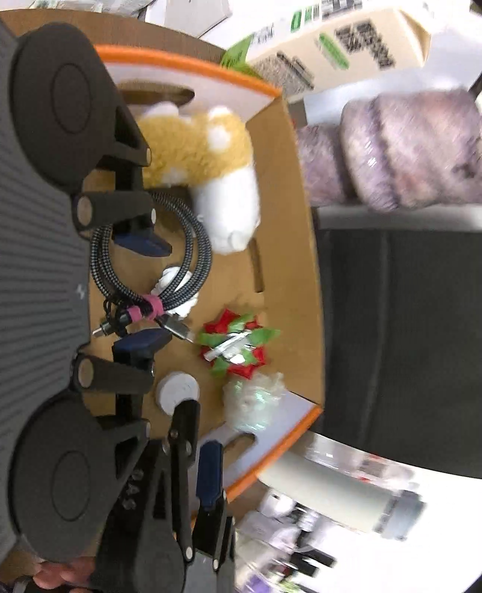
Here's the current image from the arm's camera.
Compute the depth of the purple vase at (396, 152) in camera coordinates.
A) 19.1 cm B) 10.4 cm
A
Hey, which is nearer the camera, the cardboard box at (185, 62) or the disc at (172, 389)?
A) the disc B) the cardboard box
B
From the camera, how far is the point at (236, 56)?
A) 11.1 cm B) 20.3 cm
B
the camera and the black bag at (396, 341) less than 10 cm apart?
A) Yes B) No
B
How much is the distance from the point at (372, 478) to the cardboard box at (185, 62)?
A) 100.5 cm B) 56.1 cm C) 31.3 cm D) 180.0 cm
B
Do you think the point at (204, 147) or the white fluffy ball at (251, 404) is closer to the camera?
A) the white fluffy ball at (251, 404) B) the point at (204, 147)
B
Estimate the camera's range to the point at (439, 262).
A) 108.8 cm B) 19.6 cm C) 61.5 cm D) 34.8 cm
B
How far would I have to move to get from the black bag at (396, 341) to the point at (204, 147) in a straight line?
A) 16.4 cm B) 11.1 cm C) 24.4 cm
C
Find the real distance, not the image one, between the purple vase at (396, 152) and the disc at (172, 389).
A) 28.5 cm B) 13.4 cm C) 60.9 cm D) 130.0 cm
A
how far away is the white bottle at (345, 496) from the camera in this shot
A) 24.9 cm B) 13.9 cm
A
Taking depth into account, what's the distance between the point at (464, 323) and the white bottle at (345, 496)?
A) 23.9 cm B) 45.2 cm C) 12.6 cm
A
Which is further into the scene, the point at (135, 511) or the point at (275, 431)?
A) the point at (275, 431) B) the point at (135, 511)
A
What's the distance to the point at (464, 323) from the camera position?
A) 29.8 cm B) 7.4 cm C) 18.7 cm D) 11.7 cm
C
